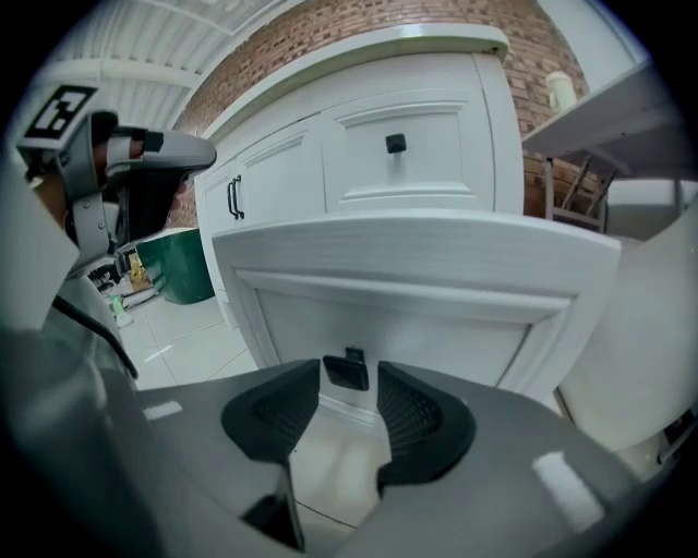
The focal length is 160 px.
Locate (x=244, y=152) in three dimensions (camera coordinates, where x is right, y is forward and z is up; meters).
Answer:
(-0.281, 0.326, 0.338)

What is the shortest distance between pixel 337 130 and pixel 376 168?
108 mm

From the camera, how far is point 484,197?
0.627 feet

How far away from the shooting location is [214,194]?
431 millimetres

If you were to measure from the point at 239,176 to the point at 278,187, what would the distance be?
166mm

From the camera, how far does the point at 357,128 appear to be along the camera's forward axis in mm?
224

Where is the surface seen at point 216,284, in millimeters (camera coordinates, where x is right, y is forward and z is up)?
(-596, 611, -25)

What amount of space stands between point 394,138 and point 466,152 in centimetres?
11.0

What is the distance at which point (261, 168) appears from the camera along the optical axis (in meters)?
0.33

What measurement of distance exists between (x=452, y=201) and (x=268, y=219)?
1.277ft

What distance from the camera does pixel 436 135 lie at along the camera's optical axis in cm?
18.6

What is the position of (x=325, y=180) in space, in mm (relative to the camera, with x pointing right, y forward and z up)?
(-48, 281, 186)

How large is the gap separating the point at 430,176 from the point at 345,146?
155 mm

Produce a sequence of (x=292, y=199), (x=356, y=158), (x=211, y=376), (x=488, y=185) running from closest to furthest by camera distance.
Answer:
(x=488, y=185) → (x=356, y=158) → (x=292, y=199) → (x=211, y=376)

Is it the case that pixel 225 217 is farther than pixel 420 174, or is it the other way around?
pixel 225 217

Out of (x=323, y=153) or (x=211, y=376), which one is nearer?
(x=323, y=153)

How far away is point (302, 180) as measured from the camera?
0.979 ft

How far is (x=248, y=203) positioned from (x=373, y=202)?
1.136 feet

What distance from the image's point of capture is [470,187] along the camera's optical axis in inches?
7.69

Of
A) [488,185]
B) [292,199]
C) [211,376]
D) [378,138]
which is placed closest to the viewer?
[488,185]

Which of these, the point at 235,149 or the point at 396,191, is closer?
the point at 396,191

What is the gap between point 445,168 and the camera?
7.90 inches

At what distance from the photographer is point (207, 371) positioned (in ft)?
1.47
